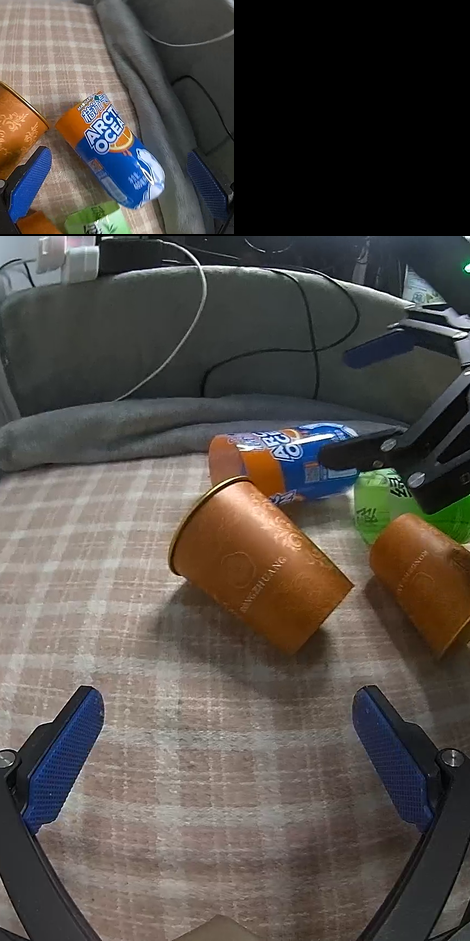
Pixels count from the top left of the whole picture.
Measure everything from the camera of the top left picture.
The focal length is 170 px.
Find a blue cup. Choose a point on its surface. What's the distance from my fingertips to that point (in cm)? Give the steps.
Where the fingertips would meet: pixel (119, 148), depth ≈ 12.9 cm
Blue cup: pixel (117, 150), depth ≈ 14.9 cm
Forward = object depth − fingertip depth = 14.9 − 12.9 = 2.0 cm
Right of the fingertips ≈ -0.2 cm
Down from the fingertips ≈ 0.8 cm
Total distance = √(forward² + right² + down²) = √(2.0² + (-0.2)² + 0.8²) = 2.2 cm
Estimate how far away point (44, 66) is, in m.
0.22
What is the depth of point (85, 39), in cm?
27.1
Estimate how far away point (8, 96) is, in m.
0.12
